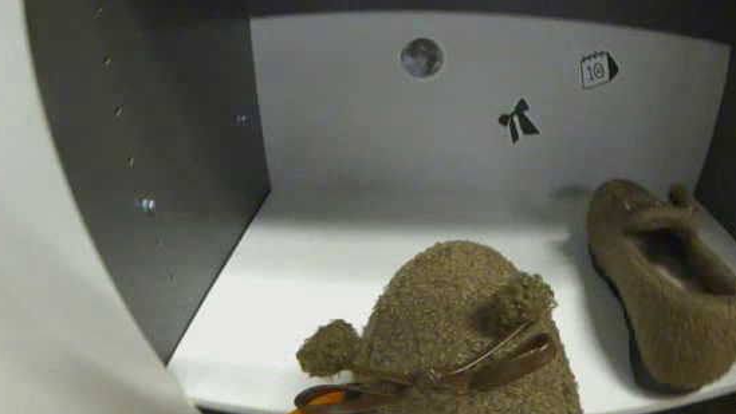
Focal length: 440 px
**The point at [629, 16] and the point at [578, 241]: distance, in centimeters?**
24.9

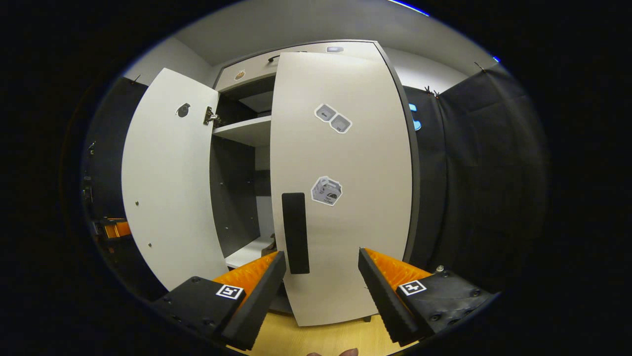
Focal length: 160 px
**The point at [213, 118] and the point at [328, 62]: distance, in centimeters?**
35.2

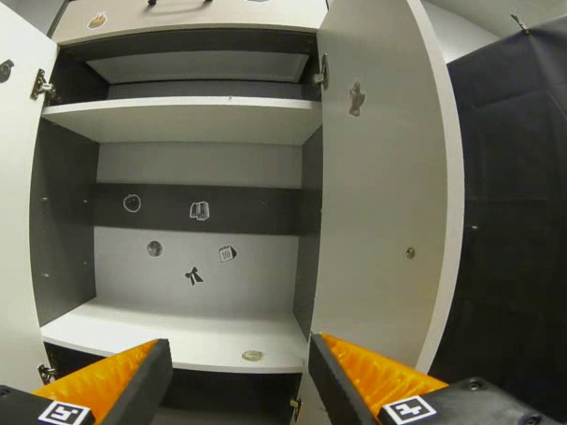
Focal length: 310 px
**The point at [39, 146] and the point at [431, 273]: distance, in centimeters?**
57.5

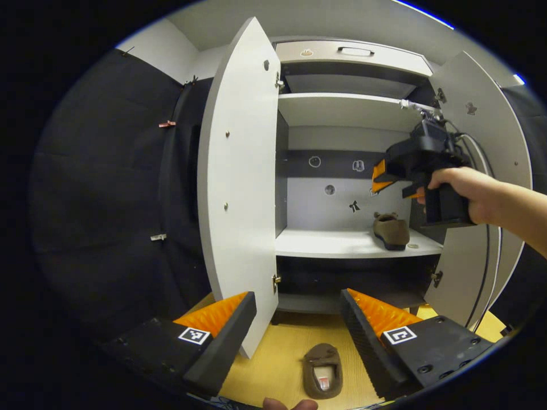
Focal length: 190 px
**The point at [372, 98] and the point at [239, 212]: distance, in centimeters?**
45.7

